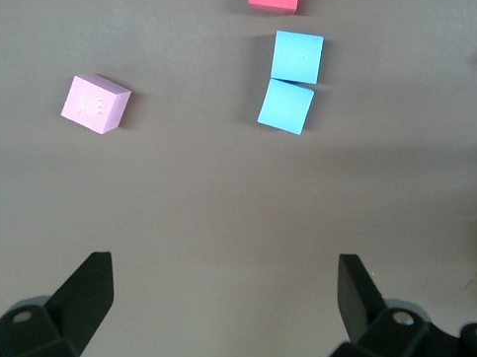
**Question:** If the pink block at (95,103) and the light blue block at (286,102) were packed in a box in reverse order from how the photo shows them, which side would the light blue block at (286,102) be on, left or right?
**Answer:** left

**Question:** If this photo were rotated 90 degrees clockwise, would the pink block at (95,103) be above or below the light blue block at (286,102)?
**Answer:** above

